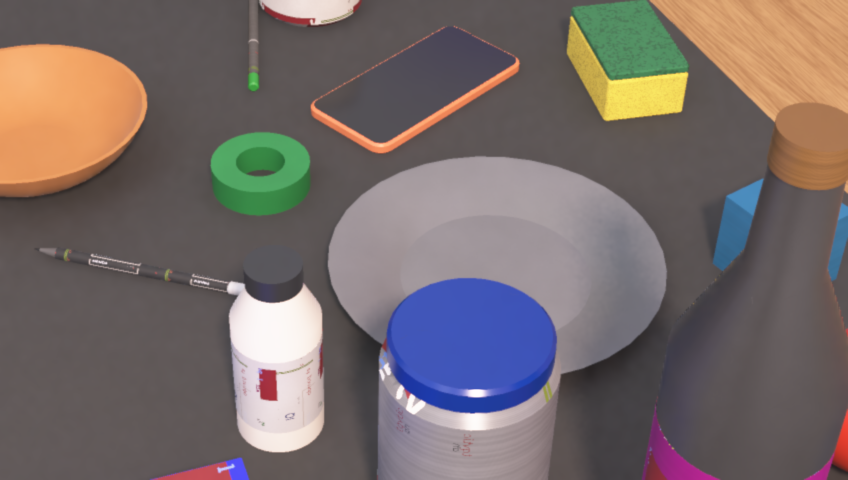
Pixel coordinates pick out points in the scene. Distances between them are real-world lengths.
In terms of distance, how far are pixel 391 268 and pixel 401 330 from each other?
0.229m

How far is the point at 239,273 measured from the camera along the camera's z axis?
91.0 cm

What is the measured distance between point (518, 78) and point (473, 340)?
439 mm

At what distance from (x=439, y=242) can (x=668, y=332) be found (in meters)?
0.154

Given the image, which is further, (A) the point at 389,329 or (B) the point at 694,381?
(A) the point at 389,329

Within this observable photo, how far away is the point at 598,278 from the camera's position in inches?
35.73

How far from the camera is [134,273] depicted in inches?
35.55

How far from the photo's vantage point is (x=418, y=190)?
956 millimetres

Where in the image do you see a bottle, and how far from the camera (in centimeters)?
(277, 352), 75.2 centimeters

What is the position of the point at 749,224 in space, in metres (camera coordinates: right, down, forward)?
(0.195, -0.009, 0.887)

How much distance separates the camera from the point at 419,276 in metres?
0.907

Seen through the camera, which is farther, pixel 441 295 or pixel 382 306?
pixel 382 306

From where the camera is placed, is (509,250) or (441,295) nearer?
(441,295)

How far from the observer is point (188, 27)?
44.18 inches

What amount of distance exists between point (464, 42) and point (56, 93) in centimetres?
29.8

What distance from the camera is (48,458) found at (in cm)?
79.3

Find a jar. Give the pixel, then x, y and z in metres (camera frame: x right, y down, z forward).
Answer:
(467, 385), at (0.019, 0.064, 0.655)

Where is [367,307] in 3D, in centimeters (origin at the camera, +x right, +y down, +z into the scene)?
(-3.3, 4.0, 86.9)

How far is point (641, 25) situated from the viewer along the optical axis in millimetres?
1065
